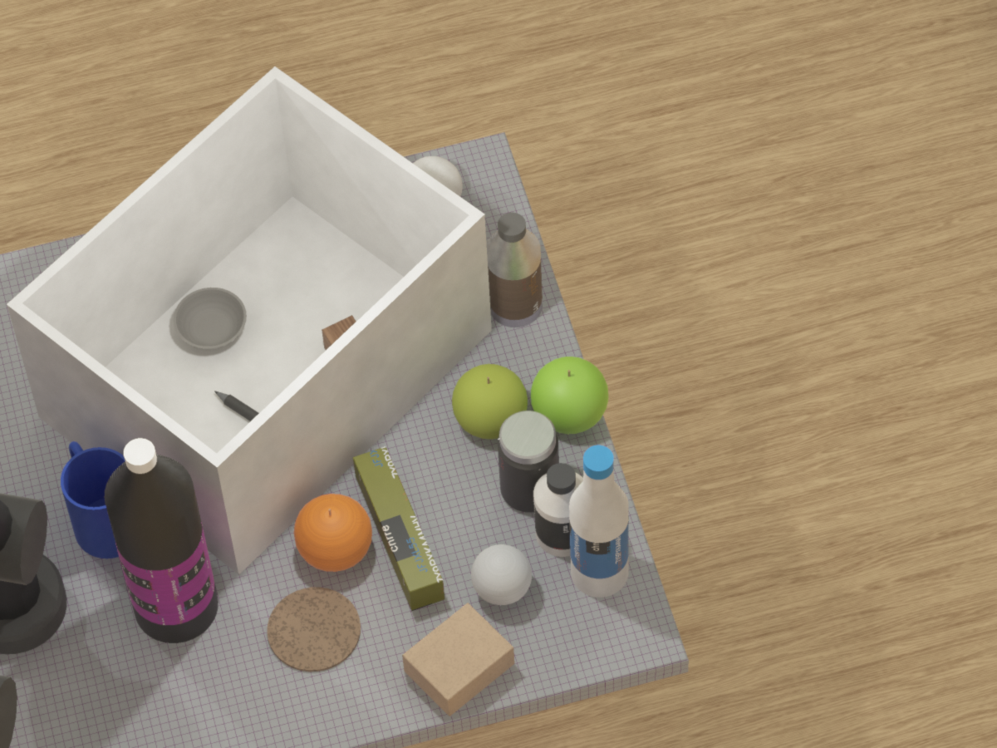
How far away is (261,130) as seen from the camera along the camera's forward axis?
11.633ft

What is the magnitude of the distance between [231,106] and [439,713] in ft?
2.25

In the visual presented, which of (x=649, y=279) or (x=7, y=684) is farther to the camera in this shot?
(x=649, y=279)

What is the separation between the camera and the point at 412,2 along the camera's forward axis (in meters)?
4.68

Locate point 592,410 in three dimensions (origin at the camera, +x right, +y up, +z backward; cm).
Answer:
(10.0, -3.8, -346.4)

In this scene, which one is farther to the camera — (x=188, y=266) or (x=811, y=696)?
(x=811, y=696)

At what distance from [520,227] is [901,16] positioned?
133.8cm

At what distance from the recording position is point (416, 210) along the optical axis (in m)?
3.48

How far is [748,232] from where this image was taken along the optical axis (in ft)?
14.60

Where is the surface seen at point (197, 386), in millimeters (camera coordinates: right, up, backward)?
(-327, -13, -3557)

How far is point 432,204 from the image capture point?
135.70 inches

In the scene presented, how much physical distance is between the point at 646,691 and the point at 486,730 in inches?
8.11

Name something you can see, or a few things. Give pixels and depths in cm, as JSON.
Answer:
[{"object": "bottle", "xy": [514, 273], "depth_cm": 349.9}]

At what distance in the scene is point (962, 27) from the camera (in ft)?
15.18

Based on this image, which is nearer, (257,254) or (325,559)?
(325,559)

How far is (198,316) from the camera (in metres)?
3.60

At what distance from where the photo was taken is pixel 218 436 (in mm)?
3522

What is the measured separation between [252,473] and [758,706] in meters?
0.99
